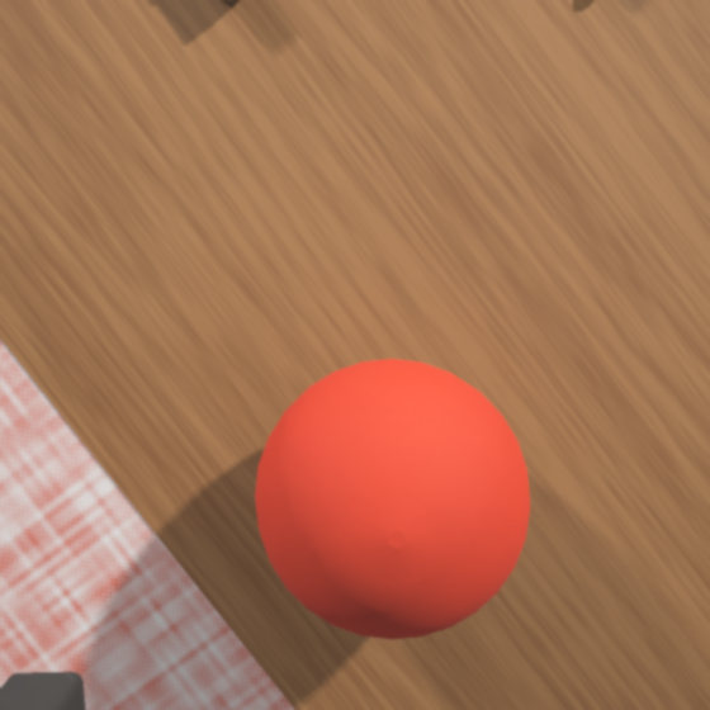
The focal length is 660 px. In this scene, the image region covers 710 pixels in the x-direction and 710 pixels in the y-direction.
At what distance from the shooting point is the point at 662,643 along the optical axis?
0.558ft

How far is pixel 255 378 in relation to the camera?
0.551 feet

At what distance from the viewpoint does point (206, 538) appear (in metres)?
0.171

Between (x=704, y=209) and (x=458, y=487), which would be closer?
(x=458, y=487)

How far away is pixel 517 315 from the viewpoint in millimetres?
166

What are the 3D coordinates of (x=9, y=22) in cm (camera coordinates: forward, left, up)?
(16.4, 8.5, 8.2)

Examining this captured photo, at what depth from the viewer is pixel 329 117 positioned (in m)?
0.164

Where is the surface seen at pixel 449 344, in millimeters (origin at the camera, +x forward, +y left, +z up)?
(166, -24, 3)

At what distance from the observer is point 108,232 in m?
0.166

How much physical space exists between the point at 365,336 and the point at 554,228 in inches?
2.12

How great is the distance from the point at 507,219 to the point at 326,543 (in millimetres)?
93

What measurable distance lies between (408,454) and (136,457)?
0.086 meters

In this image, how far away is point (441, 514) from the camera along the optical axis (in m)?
0.113

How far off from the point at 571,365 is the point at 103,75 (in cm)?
13.7

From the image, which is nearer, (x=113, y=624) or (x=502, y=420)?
(x=502, y=420)

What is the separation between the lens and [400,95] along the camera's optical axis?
0.534 feet
